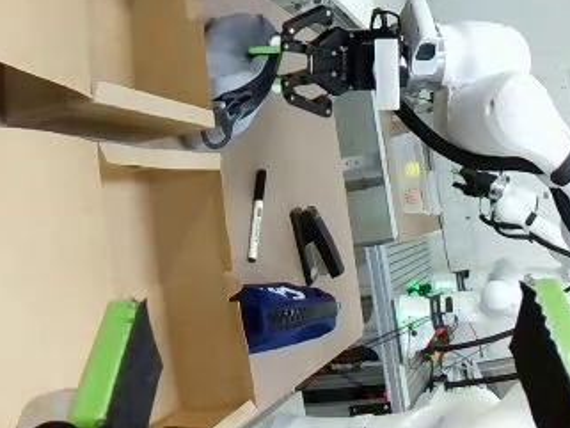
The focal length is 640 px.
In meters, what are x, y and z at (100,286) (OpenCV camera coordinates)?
(-0.117, 0.048, 0.398)

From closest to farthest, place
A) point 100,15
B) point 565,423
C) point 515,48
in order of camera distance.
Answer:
1. point 565,423
2. point 100,15
3. point 515,48

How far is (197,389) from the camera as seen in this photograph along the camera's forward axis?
0.564m

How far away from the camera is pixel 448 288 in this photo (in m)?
2.297

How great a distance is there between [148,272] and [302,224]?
1.450ft

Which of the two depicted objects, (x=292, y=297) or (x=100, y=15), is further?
(x=292, y=297)

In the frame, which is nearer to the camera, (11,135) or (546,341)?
(546,341)

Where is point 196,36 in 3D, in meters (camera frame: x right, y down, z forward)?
(-0.083, -0.162, 0.574)

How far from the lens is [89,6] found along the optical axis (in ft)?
1.776

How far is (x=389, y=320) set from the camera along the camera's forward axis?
213.3cm

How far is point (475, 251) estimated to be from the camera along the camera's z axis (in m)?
3.160

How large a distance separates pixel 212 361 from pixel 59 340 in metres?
0.232

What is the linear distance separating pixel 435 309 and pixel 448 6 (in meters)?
1.937

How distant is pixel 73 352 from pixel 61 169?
109 mm

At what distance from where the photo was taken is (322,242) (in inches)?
39.15

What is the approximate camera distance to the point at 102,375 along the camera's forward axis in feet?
0.382

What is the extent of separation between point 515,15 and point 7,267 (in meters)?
3.401

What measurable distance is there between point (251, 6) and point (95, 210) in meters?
0.587

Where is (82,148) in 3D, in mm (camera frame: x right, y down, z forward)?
(-131, -41, 403)

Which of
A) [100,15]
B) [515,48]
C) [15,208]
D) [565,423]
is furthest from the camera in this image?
[515,48]

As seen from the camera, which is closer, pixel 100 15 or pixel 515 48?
pixel 100 15

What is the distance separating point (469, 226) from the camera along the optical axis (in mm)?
3169

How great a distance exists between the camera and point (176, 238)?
22.29 inches
